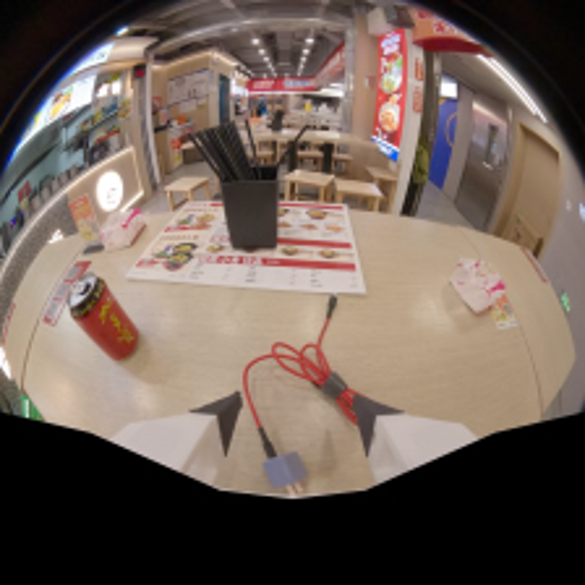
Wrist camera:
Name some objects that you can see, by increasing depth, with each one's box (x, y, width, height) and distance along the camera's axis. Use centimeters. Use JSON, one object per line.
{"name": "red charging cable", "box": [243, 298, 117, 130], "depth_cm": 23.2}
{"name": "pink white tissue pack", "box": [449, 259, 58, 54], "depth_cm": 29.5}
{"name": "black utensil holder", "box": [222, 167, 57, 81], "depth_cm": 32.7}
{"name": "pink white tissue pack", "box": [102, 209, 44, 42], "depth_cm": 37.2}
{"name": "paper menu", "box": [128, 201, 238, 94], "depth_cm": 38.3}
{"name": "wooden stool", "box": [285, 170, 49, 31], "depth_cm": 143.8}
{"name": "wooden stool", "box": [165, 178, 47, 34], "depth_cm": 143.8}
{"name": "wooden stool", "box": [334, 178, 50, 34], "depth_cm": 147.7}
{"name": "wooden stool", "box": [366, 167, 31, 45], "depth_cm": 168.8}
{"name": "wooden stool", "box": [332, 154, 21, 21], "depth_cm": 233.8}

